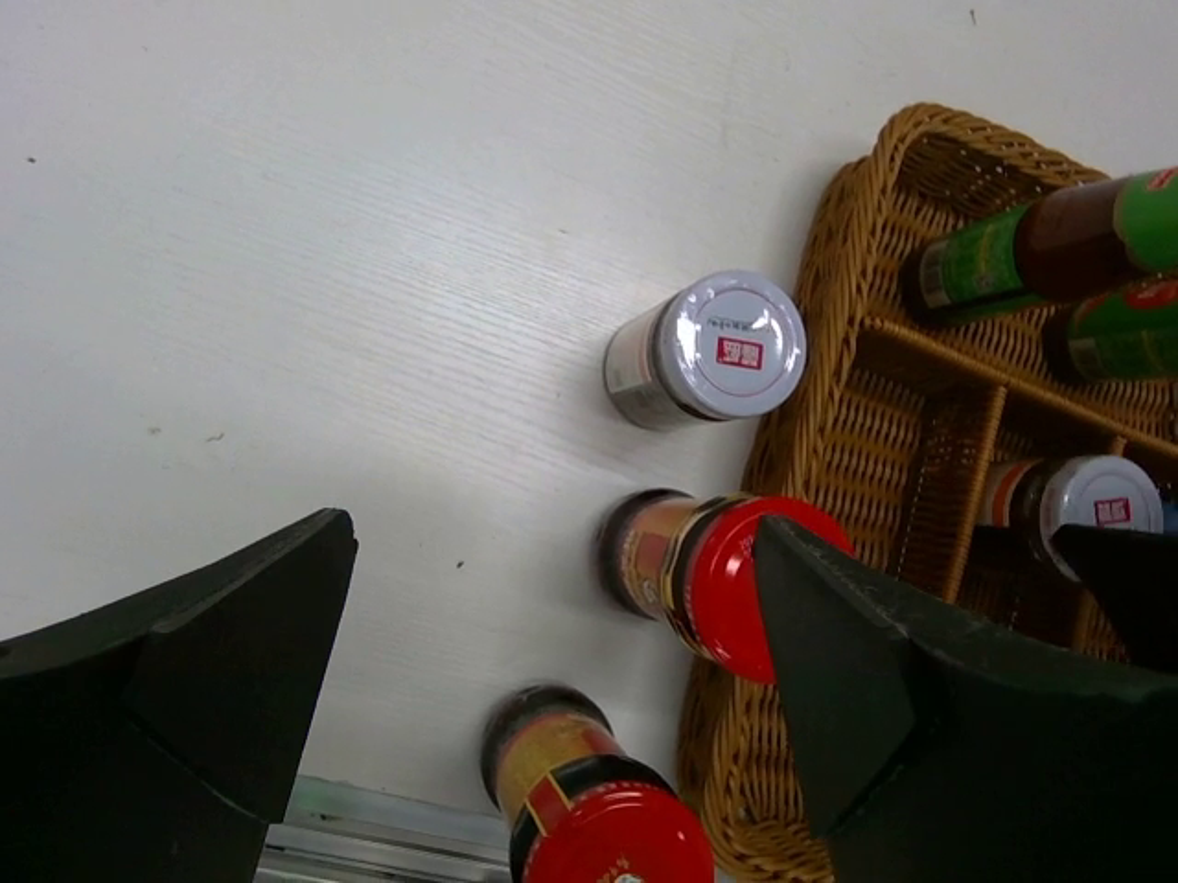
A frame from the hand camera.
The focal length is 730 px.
how wide the grey-lidded jar at pixel (718, 354) is?

approx. 5.5 centimetres

how far away is the grey-lidded jar at pixel (718, 354) from the camera in this shot

approx. 29.2 centimetres

Seen from the camera, which is farther off, the wicker tray at pixel (897, 422) or the dark green yellow-capped bottle at pixel (1090, 240)?

the wicker tray

The wicker tray at pixel (897, 422) to the grey-lidded jar at pixel (718, 354), how far?

approx. 18.0 centimetres

